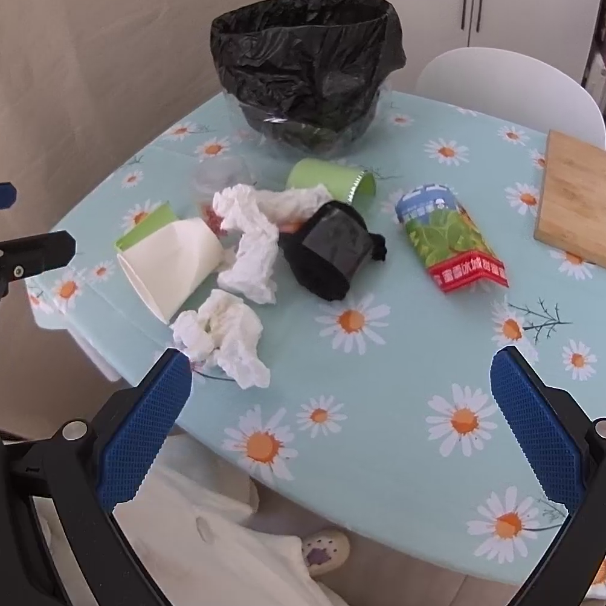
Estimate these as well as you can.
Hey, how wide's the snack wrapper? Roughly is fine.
6 cm
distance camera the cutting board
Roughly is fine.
39 cm
